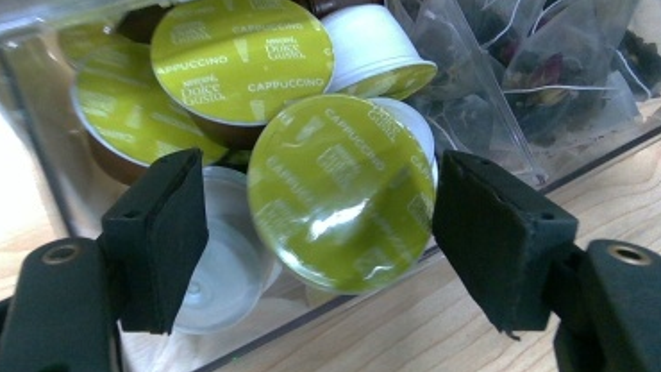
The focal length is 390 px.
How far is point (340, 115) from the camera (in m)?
0.104
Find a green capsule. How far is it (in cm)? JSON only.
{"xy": [338, 190], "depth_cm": 9.9}
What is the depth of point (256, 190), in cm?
9.5
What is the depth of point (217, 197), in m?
0.117
